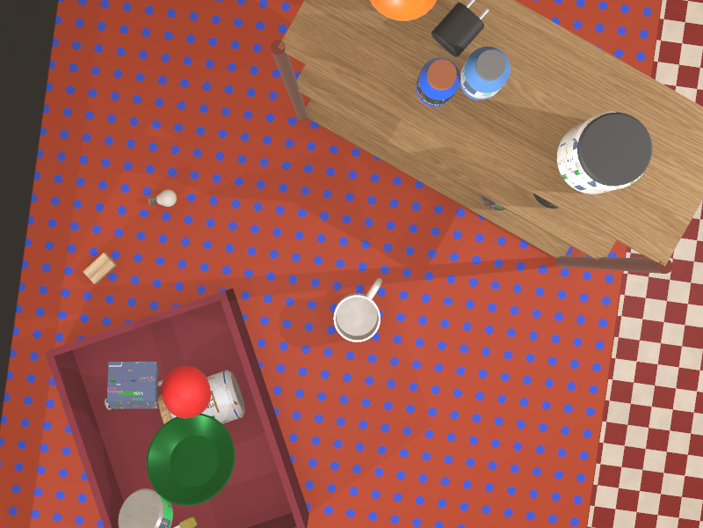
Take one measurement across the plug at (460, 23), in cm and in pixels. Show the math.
True size: about 3.7 cm
Edge pixels: (449, 13), (474, 36)
Size in pixels = sqrt((474 - 449)^2 + (36 - 13)^2) = 34 px
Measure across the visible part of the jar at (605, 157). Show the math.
True size: about 7.8 cm
Edge pixels: (592, 116), (616, 188)
Size in pixels = sqrt((616 - 592)^2 + (188 - 116)^2) = 76 px
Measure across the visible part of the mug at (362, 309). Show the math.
True size: about 7.2 cm
Edge pixels: (336, 308), (379, 310)
Size in pixels = sqrt((379 - 336)^2 + (310 - 308)^2) = 43 px
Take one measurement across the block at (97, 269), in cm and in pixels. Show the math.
True size: about 4.8 cm
Edge pixels: (88, 278), (110, 258)
Size in pixels = sqrt((110 - 88)^2 + (278 - 258)^2) = 30 px
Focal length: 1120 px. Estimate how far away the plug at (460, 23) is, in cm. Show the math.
Distance from the camera = focal length * true size / size in pixels = 1120 * 3.7 / 34 = 121.9 cm
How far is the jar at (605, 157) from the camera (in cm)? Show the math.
Distance from the camera = focal length * true size / size in pixels = 1120 * 7.8 / 76 = 114.9 cm
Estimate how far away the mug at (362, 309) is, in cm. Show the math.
Distance from the camera = focal length * true size / size in pixels = 1120 * 7.2 / 43 = 187.5 cm
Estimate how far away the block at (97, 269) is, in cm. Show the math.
Distance from the camera = focal length * true size / size in pixels = 1120 * 4.8 / 30 = 179.2 cm
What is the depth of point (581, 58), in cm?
125.4
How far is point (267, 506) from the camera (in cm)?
188.6
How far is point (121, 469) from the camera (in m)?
1.886
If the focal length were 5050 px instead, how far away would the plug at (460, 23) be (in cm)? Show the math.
Distance from the camera = focal length * true size / size in pixels = 5050 * 3.7 / 34 = 549.6 cm
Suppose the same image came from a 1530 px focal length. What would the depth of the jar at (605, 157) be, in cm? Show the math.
Distance from the camera = focal length * true size / size in pixels = 1530 * 7.8 / 76 = 157.0 cm
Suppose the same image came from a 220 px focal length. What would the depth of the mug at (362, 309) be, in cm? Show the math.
Distance from the camera = focal length * true size / size in pixels = 220 * 7.2 / 43 = 36.8 cm
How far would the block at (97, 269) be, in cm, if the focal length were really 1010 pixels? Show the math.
Distance from the camera = focal length * true size / size in pixels = 1010 * 4.8 / 30 = 161.6 cm
